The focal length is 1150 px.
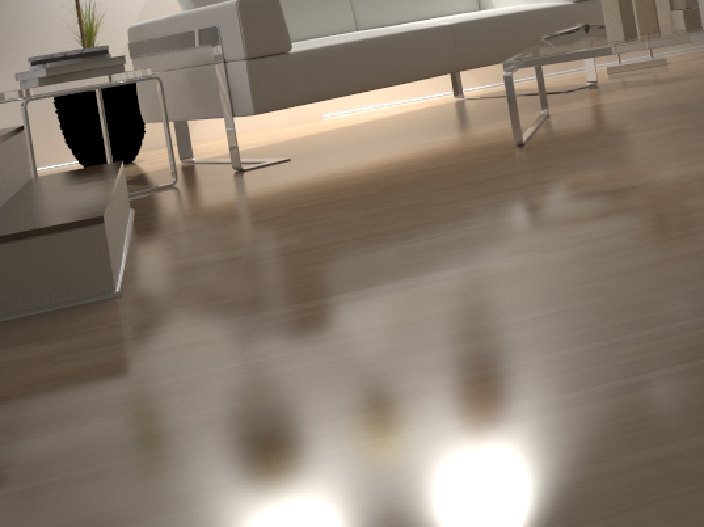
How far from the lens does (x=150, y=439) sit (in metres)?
1.39

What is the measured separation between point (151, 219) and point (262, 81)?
2.70 ft

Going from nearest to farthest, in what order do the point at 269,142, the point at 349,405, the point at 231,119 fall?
the point at 349,405 → the point at 231,119 → the point at 269,142

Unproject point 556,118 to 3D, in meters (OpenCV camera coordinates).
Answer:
(0.69, -0.48, 3.87)

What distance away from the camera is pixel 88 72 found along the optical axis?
3.77 metres

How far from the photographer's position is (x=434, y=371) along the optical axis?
4.68 feet

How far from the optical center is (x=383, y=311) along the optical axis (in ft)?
5.75

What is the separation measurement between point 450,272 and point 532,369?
1.86ft

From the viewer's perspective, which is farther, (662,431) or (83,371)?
(83,371)

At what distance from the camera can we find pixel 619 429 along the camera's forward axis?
114 centimetres

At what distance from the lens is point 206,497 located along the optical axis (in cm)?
119

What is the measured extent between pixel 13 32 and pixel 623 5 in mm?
3252

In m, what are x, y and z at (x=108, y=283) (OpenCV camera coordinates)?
(-0.45, 0.03, 2.24)

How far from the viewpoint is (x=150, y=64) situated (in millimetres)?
4367

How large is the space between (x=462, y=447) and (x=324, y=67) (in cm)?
290

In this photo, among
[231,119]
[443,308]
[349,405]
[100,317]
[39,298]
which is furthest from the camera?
[231,119]

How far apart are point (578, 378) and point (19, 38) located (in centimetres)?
469

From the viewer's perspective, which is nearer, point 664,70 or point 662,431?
point 662,431

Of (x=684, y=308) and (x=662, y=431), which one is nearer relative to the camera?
(x=662, y=431)

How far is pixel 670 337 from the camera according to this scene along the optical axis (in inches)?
54.2

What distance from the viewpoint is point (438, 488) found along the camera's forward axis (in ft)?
3.60

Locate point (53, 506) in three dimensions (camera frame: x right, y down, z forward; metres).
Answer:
(-0.29, 0.23, 1.25)

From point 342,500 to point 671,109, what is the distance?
2716 mm
